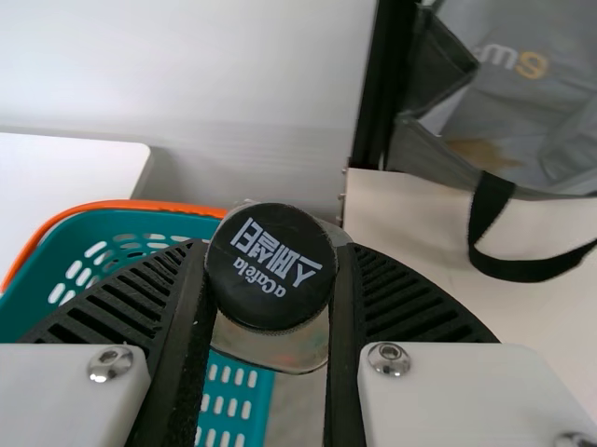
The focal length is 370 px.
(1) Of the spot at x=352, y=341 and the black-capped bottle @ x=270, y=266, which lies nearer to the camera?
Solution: The spot at x=352, y=341.
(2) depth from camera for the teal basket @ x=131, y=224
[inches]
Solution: Roughly 16.5 inches.
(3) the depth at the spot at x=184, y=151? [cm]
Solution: Roughly 78.2 centimeters.
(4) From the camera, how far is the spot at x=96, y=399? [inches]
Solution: Roughly 2.3 inches.
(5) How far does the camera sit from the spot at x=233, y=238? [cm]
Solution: Roughly 10.9 centimeters.
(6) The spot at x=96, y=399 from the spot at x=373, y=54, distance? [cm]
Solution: Roughly 38.9 centimeters.
